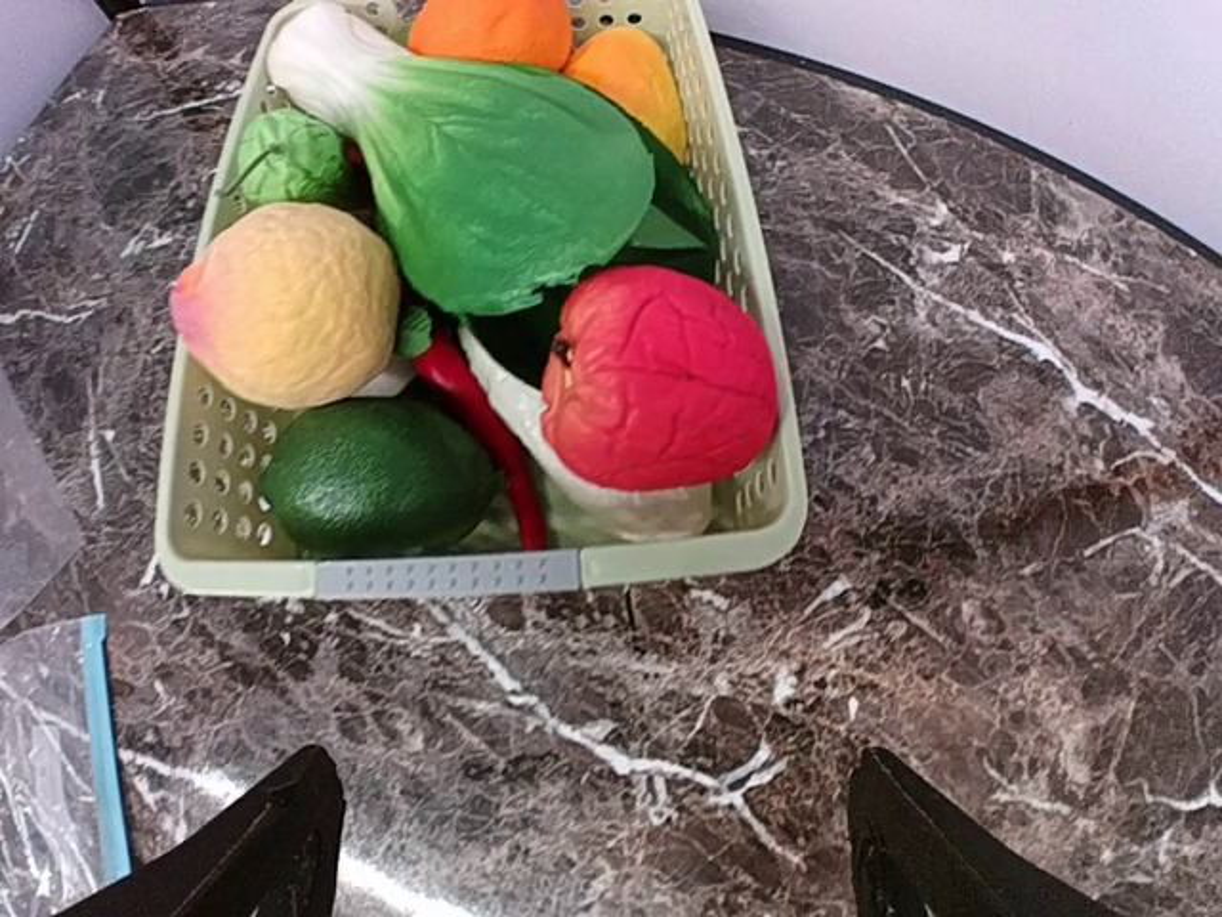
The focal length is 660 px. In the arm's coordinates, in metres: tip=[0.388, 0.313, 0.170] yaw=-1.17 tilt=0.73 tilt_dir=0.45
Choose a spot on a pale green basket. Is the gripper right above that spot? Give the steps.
Pale green basket: at (222, 545)
Spot straight below the gripper: (617, 706)
Error right in the image ≈ -0.143 m
Error up in the image ≈ 0.055 m
Image right, in the arm's axes = (cos(yaw), sin(yaw)) = (cos(-1.17), sin(-1.17)) = (0.390, -0.921)
Image up, in the arm's axes = (-sin(yaw), cos(yaw)) = (0.921, 0.390)
Move = error right × image right + error up × image up = -0.143 × (0.390, -0.921) + 0.055 × (0.921, 0.390) = (-0.005, 0.153) m
Target = tip + move = (0.388, 0.313) + (-0.005, 0.153) = (0.383, 0.466) m
Distance to move = √((-0.005)² + 0.153²) = 0.153 m
Lined up (within 0.02 m)? 0.153 ≥ 0.02, so no
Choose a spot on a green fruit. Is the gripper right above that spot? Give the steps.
Green fruit: at (367, 478)
Spot straight below the gripper: (617, 706)
Error right in the image ≈ -0.079 m
Error up in the image ≈ 0.077 m
Image right, in the arm's axes = (cos(yaw), sin(yaw)) = (cos(-1.17), sin(-1.17)) = (0.390, -0.921)
Image up, in the arm's axes = (-sin(yaw), cos(yaw)) = (0.921, 0.390)
Move = error right × image right + error up × image up = -0.079 × (0.390, -0.921) + 0.077 × (0.921, 0.390) = (0.040, 0.103) m
Target = tip + move = (0.388, 0.313) + (0.040, 0.103) = (0.428, 0.416) m
Distance to move = √(0.040² + 0.103²) = 0.110 m
Lined up (within 0.02 m)? 0.110 ≥ 0.02, so no
